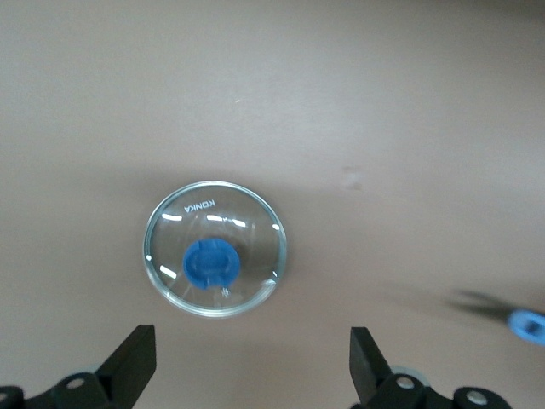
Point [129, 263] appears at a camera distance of forty-two centimetres.
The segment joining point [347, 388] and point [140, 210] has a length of thirty-eight centimetres.
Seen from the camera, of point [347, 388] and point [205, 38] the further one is point [347, 388].
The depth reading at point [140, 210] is forty centimetres.
